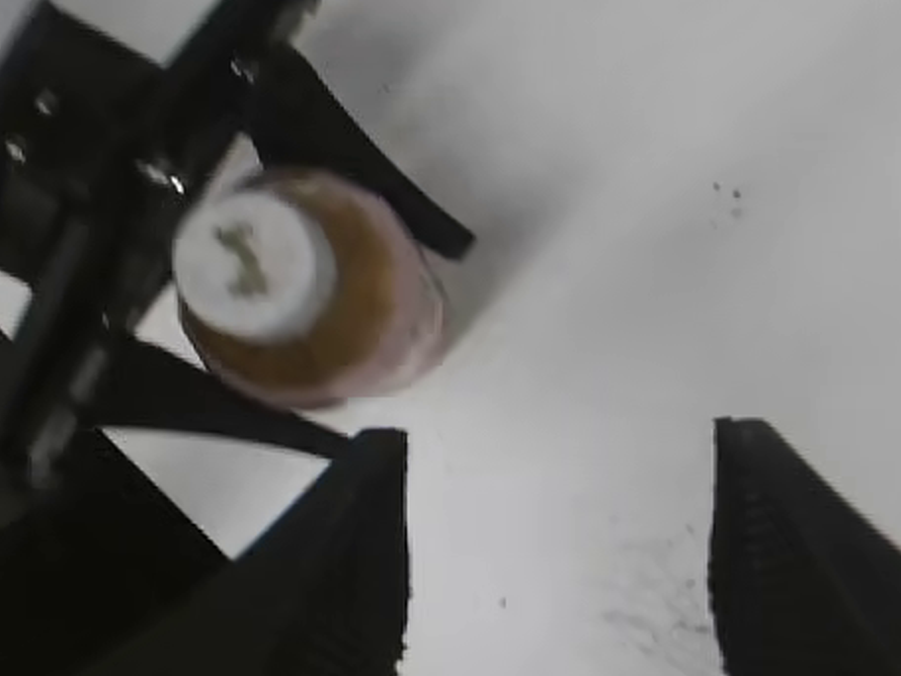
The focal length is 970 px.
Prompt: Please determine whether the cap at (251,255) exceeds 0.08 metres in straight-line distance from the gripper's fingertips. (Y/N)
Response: Y

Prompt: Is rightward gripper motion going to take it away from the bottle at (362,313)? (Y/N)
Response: Y

